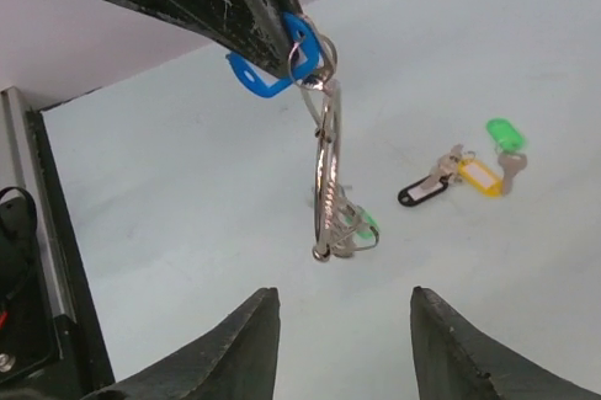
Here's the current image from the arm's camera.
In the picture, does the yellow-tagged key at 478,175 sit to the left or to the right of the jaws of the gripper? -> Right
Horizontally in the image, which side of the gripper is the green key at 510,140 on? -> Right
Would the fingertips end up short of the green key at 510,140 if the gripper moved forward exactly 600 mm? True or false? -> False
